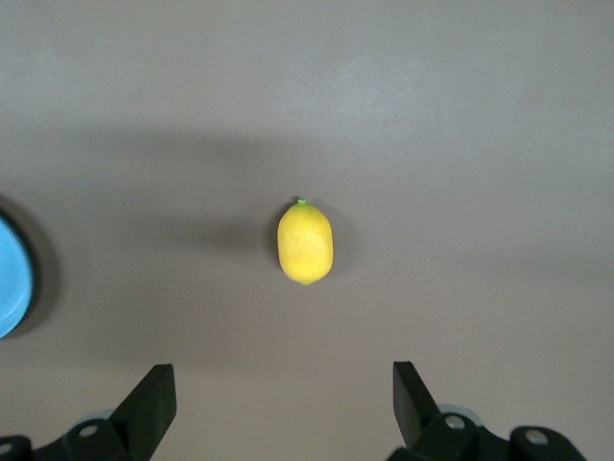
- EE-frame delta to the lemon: 0.7 centimetres right / 3.6 centimetres up / 22.0 centimetres forward
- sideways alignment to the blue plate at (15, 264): 33.1 centimetres left
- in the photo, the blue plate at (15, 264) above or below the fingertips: above
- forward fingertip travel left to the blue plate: 27.2 centimetres
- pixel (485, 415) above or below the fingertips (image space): below
